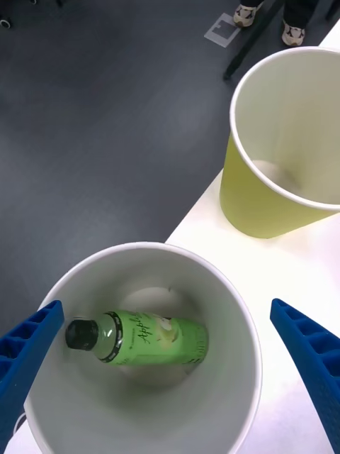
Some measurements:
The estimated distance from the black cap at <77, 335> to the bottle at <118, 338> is 4.6 cm.
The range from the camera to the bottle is 30.9 cm.
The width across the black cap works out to 3.4 cm.
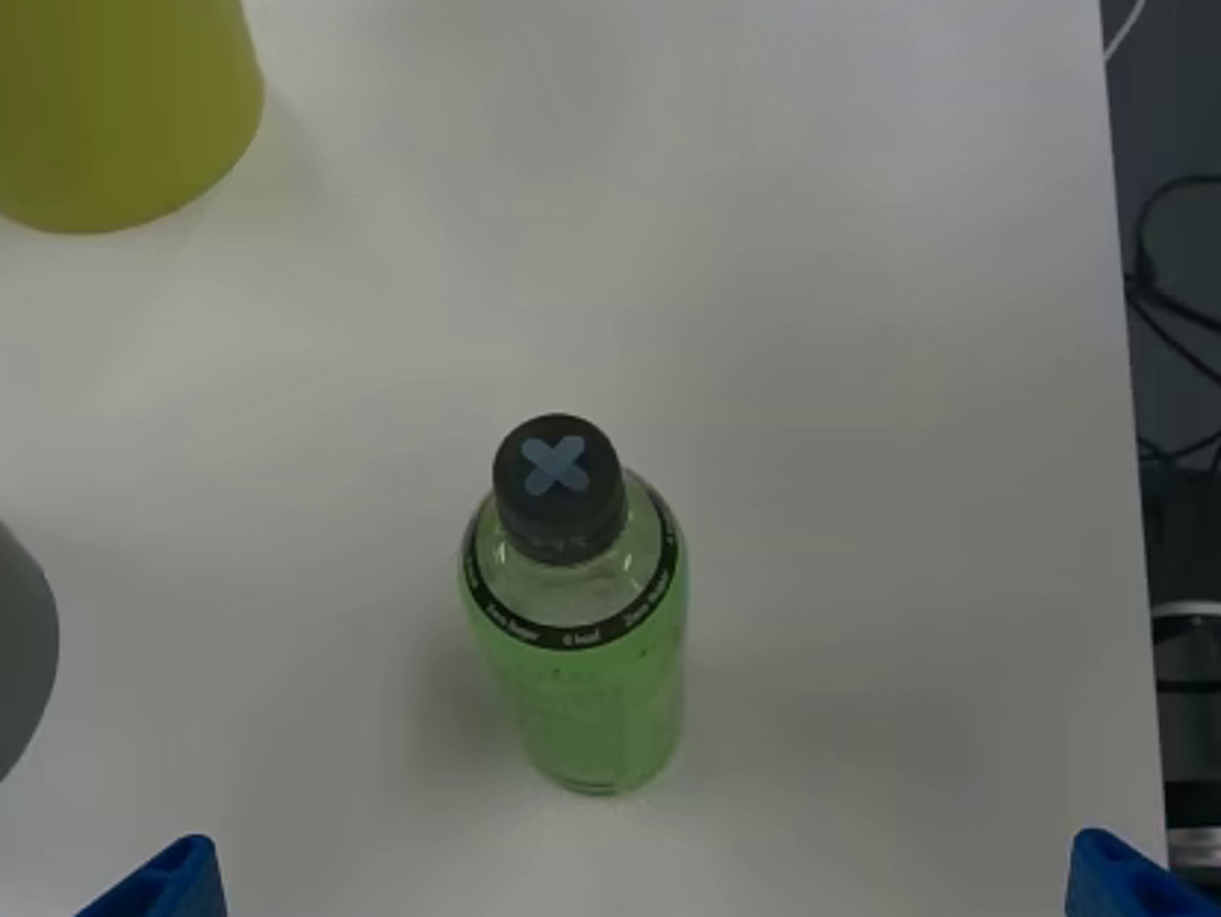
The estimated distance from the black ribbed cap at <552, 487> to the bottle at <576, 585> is 3.3 cm.
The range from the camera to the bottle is 28.9 cm.
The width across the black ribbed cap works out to 2.9 cm.
